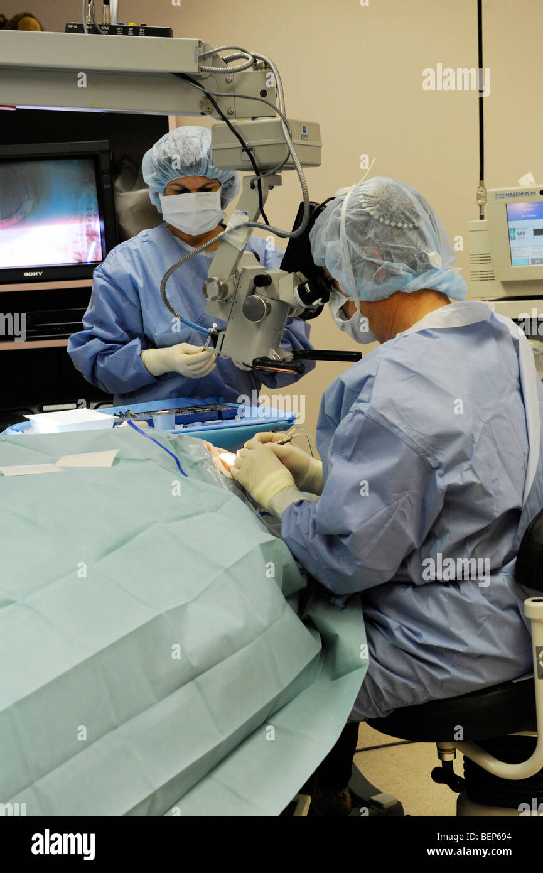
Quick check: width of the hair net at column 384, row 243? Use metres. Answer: Looks like 0.27 meters.
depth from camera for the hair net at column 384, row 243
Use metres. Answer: Close to 1.93 meters.
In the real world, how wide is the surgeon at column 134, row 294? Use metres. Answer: 0.52 meters or so.
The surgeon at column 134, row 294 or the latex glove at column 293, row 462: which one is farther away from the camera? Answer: The surgeon is deeper.
